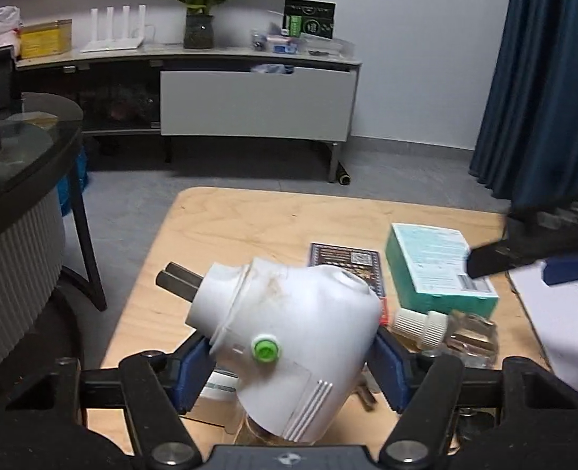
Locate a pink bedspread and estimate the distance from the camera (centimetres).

Not in frame

Would point (203, 61) be more than 70 cm from the camera in this shot? Reply YES or NO.

YES

In this photo, does the wooden table at (240, 221) lie less than 97 cm from the point the shot was taken from? Reply YES or NO.

YES

depth of point (135, 27)
[centimetres]

~131.4 cm

